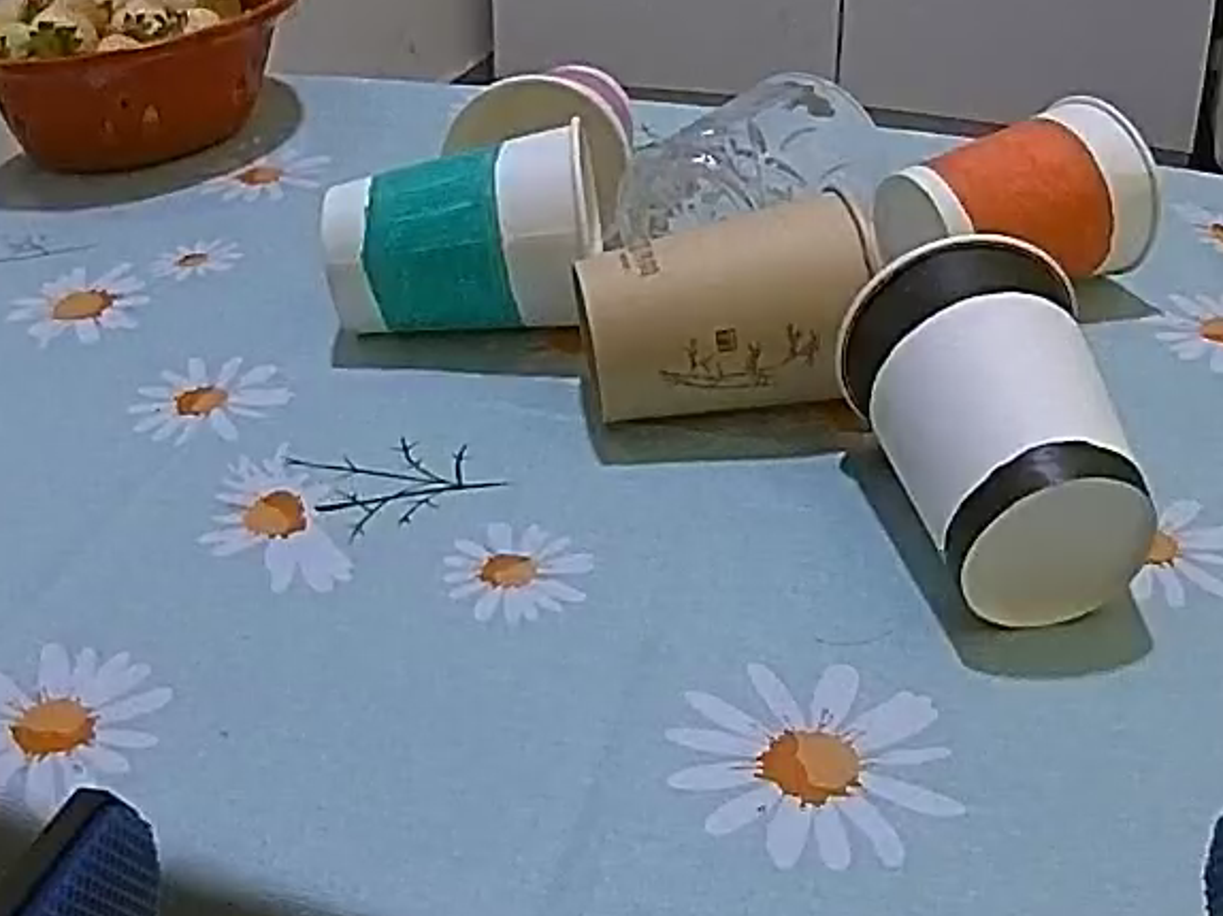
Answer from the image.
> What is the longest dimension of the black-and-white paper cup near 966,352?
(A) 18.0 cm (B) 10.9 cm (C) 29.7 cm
B
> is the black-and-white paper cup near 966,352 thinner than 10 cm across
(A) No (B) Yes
B
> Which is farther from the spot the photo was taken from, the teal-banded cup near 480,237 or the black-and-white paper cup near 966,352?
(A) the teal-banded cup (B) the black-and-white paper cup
A
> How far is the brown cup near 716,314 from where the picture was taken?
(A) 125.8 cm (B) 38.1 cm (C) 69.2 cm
B
